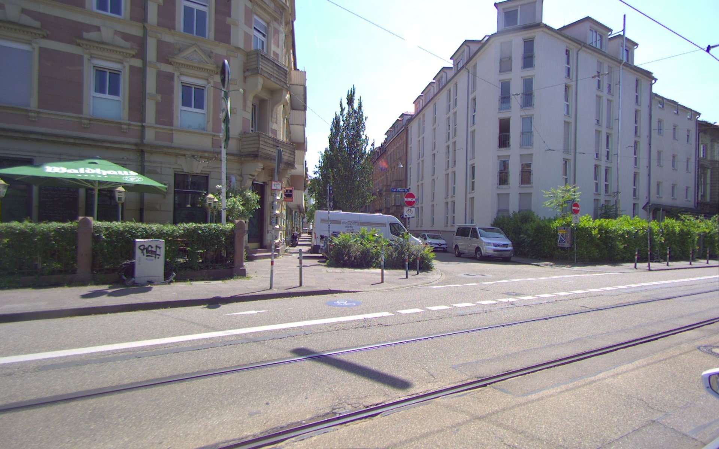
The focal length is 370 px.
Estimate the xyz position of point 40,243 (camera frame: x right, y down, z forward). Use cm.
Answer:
(-738, 35, 845)

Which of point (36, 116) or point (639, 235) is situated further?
point (639, 235)

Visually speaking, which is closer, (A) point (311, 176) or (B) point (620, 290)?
(B) point (620, 290)

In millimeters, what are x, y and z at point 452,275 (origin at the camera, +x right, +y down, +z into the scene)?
(2977, 1546, 12175)

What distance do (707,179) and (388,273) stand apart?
4923cm

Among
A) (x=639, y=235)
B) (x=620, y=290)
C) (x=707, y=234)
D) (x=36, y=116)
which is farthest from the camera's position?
(x=707, y=234)

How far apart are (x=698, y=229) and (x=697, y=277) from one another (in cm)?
1863

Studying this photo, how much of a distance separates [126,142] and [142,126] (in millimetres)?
836

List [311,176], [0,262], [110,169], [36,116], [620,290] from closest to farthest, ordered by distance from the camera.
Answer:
[0,262] < [620,290] < [110,169] < [36,116] < [311,176]

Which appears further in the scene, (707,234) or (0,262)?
(707,234)

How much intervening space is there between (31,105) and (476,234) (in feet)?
65.8

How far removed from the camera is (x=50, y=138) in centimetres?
1281

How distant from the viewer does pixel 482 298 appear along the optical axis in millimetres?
7766

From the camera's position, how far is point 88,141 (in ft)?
43.7

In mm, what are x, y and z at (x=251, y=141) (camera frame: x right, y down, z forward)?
(-4668, -3481, 15549)

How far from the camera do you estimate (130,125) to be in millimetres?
13950

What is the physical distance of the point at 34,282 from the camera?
7.51 meters

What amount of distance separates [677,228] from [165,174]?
30200 mm

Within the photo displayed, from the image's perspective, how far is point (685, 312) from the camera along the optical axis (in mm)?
6871

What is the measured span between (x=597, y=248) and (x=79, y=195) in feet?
76.8

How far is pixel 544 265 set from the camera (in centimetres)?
1637

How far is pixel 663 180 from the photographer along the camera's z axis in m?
36.2

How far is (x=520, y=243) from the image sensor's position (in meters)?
23.2
